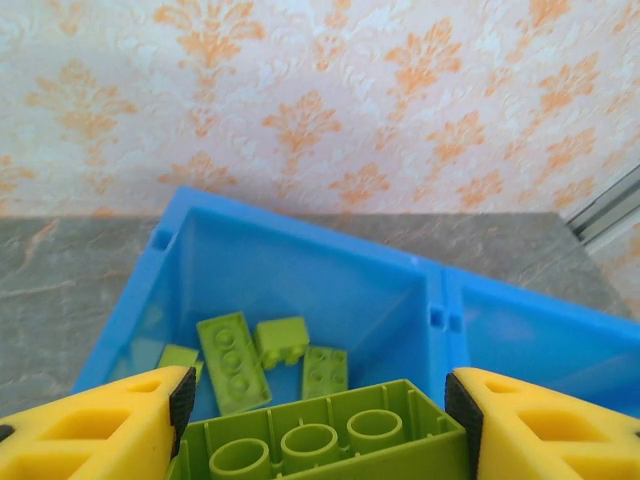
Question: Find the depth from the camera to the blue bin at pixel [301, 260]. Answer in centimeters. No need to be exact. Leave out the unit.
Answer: 22

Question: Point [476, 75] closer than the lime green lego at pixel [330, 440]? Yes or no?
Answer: No.

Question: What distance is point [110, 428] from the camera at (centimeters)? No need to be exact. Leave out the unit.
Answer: 7

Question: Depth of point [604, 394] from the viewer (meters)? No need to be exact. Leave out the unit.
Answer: 0.26

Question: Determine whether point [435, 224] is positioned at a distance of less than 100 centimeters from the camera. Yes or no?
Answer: Yes.

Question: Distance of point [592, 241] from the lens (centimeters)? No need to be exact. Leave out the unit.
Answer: 51

